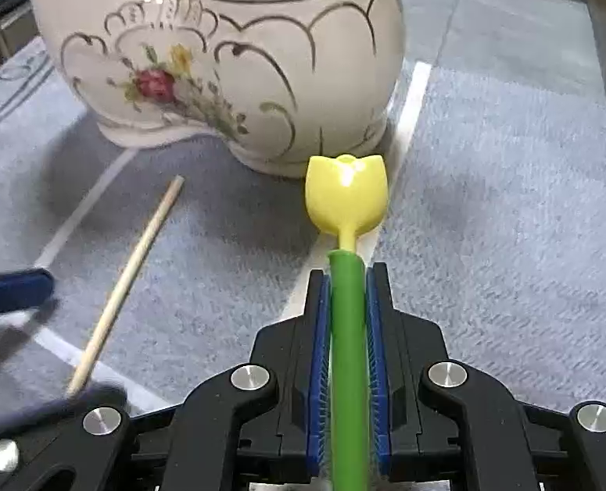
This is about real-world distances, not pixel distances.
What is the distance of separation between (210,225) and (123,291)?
0.148ft

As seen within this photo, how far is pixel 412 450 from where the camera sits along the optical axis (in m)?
0.072

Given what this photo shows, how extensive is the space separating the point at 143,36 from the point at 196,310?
0.347ft

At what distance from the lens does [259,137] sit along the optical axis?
180 mm

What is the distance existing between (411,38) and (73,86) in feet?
3.834

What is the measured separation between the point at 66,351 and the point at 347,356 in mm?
117

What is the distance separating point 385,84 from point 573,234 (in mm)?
97

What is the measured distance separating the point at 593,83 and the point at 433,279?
45.58 inches

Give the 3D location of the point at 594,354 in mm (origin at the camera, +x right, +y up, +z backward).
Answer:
(98, -42, -142)

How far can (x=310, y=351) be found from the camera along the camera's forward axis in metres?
0.092

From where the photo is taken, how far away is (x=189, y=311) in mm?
173

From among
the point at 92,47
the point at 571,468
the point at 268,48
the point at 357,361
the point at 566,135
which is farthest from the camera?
the point at 566,135

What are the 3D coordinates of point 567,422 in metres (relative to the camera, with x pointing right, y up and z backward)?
(0.043, -0.032, -0.070)

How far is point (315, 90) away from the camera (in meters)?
0.159

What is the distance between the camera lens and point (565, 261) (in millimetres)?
166

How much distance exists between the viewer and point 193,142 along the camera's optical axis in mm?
227

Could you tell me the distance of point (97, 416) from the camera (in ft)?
0.245

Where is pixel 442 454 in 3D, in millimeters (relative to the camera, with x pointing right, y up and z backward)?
(22, -35, -71)

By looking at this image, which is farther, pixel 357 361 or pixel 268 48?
pixel 268 48

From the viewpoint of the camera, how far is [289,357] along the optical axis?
0.093 meters

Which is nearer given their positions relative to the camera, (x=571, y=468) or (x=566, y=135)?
(x=571, y=468)

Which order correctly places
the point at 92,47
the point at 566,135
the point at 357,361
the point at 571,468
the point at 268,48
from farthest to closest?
the point at 566,135 > the point at 92,47 > the point at 268,48 > the point at 357,361 > the point at 571,468

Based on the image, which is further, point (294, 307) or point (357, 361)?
point (294, 307)
